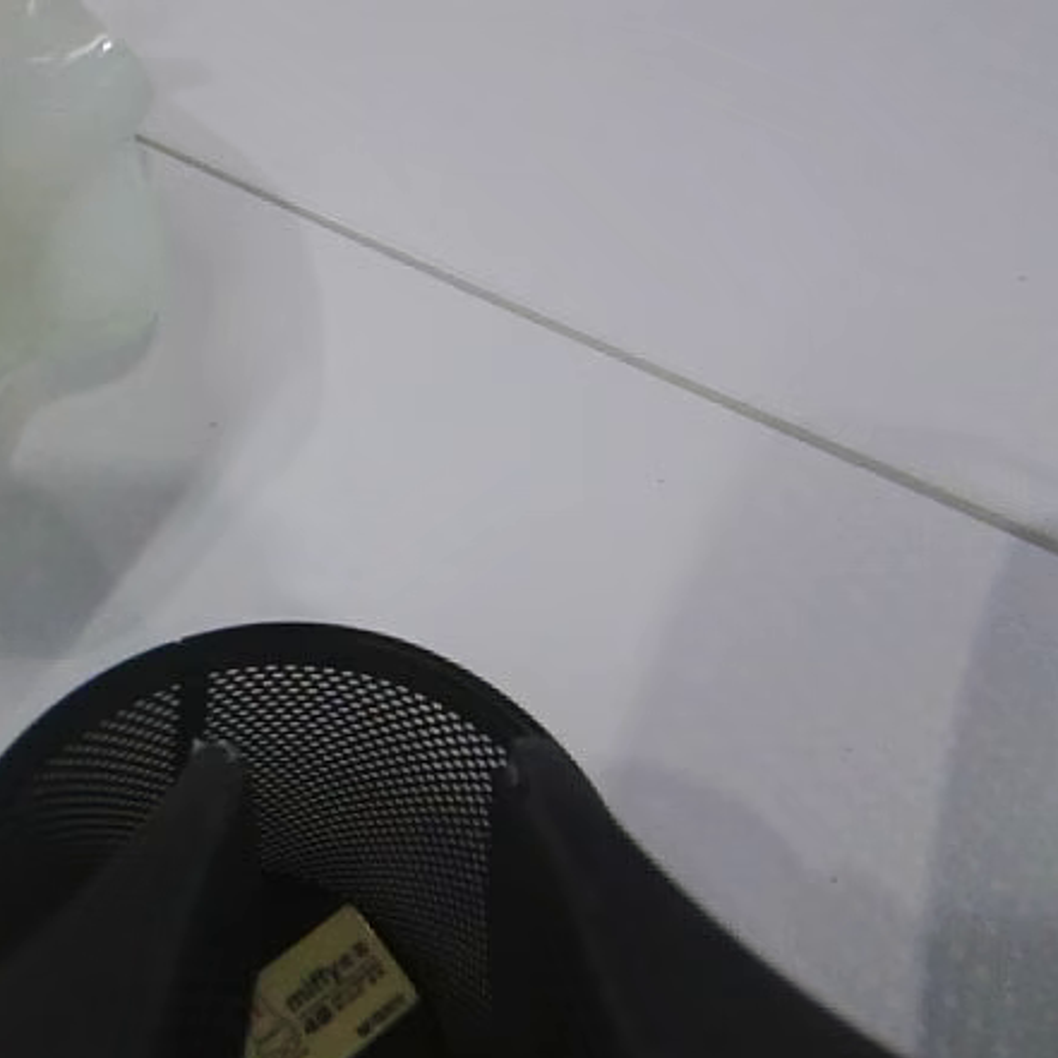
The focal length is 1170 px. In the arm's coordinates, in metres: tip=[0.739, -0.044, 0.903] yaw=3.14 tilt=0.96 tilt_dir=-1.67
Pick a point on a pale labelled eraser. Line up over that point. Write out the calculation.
Pale labelled eraser: at (322, 1008)
Where the gripper would land: (279, 971)
Error right in the picture ≈ 0.008 m
Error up in the picture ≈ -0.007 m
Picture right, in the arm's axes = (cos(yaw), sin(yaw)) = (cos(3.14), sin(3.14)) = (-1.000, 0.002)
Picture up, in the arm's axes = (-sin(yaw), cos(yaw)) = (-0.002, -1.000)
Move = error right × picture right + error up × picture up = 0.008 × (-1.000, 0.002) + (-0.007) × (-0.002, -1.000) = (-0.008, 0.007) m
New position = tip + move = (0.739, -0.044) + (-0.008, 0.007) = (0.731, -0.037) m
Length of the move = √((-0.008)² + 0.007²) = 0.011 m
Already lined up (within 0.02 m)? 0.011 < 0.02, so yes
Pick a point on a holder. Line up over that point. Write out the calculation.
Holder: at (329, 644)
Where the gripper would land: (279, 971)
Error right in the picture ≈ -0.001 m
Error up in the picture ≈ 0.026 m
Picture right, in the arm's axes = (cos(yaw), sin(yaw)) = (cos(3.14), sin(3.14)) = (-1.000, 0.002)
Picture up, in the arm's axes = (-sin(yaw), cos(yaw)) = (-0.002, -1.000)
Move = error right × picture right + error up × picture up = -0.001 × (-1.000, 0.002) + 0.026 × (-0.002, -1.000) = (0.001, -0.026) m
New position = tip + move = (0.739, -0.044) + (0.001, -0.026) = (0.740, -0.070) m
Length of the move = √(0.001² + (-0.026)²) = 0.026 m
Already lined up (within 0.02 m)? 0.026 ≥ 0.02, so no
